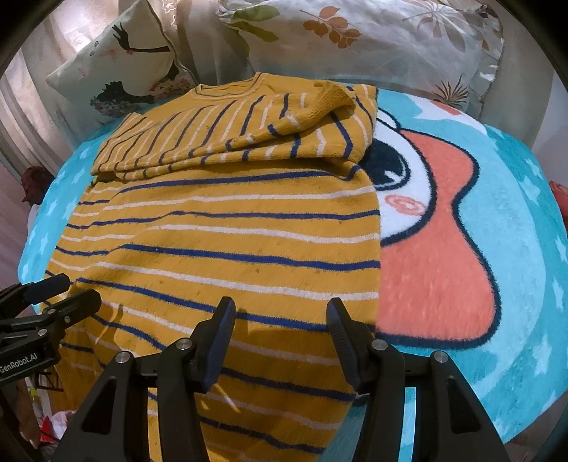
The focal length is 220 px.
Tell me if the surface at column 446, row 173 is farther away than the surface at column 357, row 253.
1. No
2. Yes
2
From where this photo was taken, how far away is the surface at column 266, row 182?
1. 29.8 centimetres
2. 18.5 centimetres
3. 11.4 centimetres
2
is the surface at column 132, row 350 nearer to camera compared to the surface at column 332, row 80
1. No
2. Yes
2
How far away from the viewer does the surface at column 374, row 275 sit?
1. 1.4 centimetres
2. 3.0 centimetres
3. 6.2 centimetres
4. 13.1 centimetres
4
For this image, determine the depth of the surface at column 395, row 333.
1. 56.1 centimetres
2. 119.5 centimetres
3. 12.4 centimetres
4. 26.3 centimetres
3
